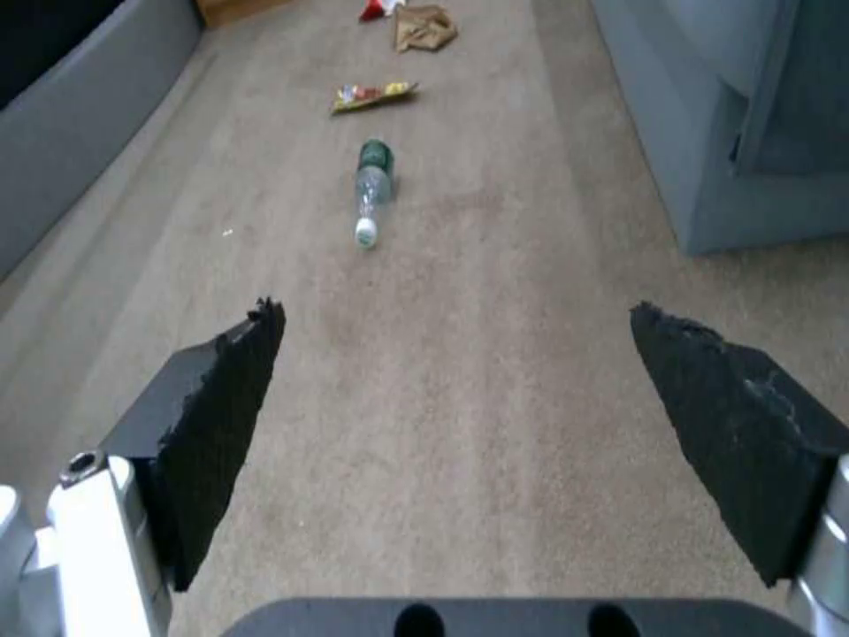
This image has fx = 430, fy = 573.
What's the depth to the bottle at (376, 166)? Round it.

Around 27 inches.

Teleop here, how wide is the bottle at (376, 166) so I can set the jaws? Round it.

Around 2 inches.

